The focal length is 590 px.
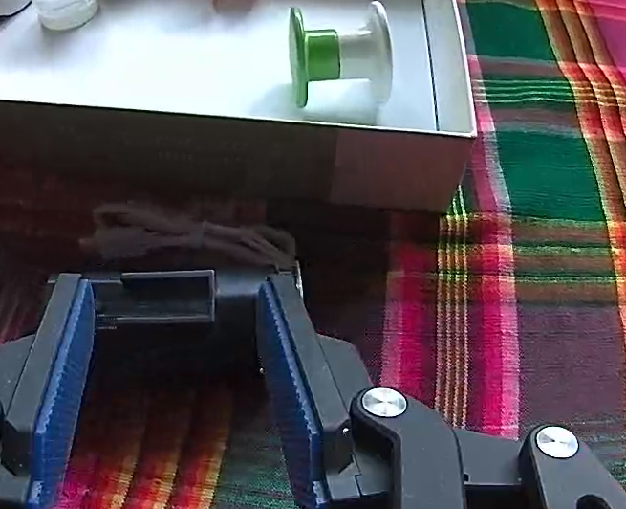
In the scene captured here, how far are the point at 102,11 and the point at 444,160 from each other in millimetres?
159

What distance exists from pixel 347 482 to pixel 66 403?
0.04 meters

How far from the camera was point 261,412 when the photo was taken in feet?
0.48

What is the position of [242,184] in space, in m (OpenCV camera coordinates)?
(-0.021, -0.021, 0.171)

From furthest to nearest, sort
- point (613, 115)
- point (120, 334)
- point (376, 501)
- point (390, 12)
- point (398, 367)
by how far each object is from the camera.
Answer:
point (390, 12), point (613, 115), point (398, 367), point (120, 334), point (376, 501)

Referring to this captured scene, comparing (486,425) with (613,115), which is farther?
(613,115)

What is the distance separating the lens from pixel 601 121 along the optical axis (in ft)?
0.66

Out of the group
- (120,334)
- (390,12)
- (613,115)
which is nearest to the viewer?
(120,334)

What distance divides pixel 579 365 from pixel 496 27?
0.466 feet

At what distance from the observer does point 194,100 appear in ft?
0.65

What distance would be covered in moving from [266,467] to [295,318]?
0.173ft

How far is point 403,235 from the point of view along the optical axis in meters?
0.17

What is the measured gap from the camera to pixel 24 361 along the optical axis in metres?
0.09

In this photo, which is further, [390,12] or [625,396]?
[390,12]

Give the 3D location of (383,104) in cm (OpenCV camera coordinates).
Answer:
(2.5, -5.0, 19.8)

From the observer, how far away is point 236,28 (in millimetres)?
217

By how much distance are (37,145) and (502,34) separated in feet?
0.61

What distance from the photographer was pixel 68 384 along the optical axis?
0.09 m

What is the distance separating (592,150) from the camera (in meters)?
0.20

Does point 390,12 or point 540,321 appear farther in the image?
point 390,12

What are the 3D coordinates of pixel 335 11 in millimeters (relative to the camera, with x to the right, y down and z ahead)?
(12, -96, 223)

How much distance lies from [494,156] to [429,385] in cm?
8.1

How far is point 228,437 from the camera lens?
143mm
